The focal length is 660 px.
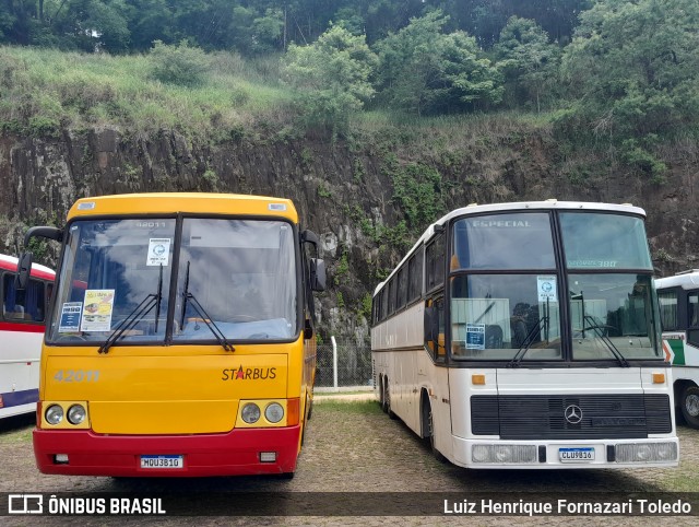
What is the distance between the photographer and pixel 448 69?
37.5 meters

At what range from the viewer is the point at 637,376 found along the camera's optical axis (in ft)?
23.3

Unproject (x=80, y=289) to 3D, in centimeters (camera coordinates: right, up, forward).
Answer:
(-269, -26, 659)

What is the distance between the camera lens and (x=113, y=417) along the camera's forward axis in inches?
241

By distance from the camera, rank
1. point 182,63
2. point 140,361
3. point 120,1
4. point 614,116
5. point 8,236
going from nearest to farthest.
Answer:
point 140,361 < point 8,236 < point 614,116 < point 182,63 < point 120,1

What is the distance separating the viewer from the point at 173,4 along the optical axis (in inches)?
2090

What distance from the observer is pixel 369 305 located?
29094 mm

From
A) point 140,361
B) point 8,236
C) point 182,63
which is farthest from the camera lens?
point 182,63

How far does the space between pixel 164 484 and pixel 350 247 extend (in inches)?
895

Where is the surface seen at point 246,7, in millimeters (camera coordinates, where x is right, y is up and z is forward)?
(-8614, 21376, 55000)

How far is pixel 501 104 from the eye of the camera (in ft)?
129

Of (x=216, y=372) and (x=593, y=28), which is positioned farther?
(x=593, y=28)

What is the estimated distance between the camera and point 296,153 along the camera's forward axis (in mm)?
32156

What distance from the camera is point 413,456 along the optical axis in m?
9.89

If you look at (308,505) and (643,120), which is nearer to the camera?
(308,505)

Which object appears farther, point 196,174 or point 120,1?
point 120,1

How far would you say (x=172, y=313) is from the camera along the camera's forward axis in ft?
21.1

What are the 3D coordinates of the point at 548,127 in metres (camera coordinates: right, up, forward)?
(10.71, 7.31, 35.41)

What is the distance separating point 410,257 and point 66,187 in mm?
22047

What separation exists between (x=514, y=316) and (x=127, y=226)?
4.27 metres

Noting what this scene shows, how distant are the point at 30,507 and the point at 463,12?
50.8m

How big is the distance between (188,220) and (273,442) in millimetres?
2441

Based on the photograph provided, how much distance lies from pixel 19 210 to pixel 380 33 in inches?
1298
